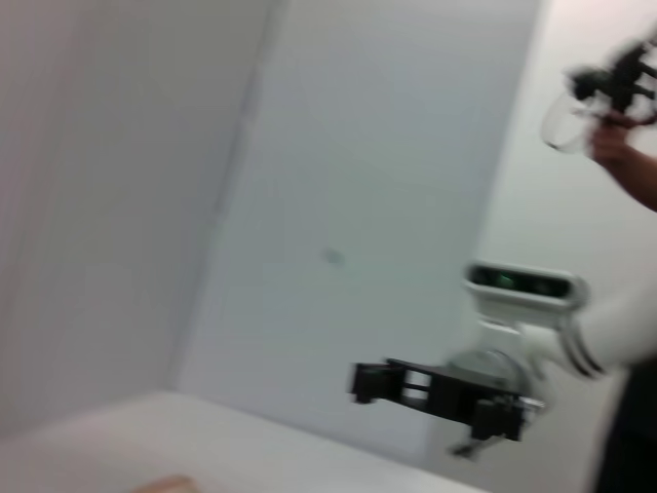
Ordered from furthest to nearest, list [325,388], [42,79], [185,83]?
[325,388]
[185,83]
[42,79]

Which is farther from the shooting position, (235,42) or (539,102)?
(539,102)

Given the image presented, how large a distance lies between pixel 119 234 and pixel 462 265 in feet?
1.525

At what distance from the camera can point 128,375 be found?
0.843 meters

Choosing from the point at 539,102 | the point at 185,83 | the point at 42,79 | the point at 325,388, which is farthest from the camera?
the point at 539,102

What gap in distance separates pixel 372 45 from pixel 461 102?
163 millimetres

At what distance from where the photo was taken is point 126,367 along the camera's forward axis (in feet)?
2.730

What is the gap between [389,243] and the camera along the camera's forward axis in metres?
0.918

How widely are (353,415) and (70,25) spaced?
24.52 inches

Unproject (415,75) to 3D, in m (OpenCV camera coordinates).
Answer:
(0.138, -0.256, 0.924)

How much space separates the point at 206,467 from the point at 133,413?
17.9 centimetres

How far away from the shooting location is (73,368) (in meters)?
0.724

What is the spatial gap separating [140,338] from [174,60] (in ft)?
1.197

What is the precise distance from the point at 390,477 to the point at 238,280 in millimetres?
365

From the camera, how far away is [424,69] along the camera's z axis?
92.1 cm

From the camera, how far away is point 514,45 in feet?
2.914

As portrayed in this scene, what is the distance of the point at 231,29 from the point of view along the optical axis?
2.852 ft

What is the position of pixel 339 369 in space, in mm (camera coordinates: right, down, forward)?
(26, 177, 924)

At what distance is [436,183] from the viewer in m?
0.906

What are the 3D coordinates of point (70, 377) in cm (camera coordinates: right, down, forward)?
(-28.8, 14.7, 72.2)

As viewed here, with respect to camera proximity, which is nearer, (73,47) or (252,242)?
(73,47)

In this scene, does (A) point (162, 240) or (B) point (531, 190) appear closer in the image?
(A) point (162, 240)

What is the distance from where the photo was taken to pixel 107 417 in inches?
31.31
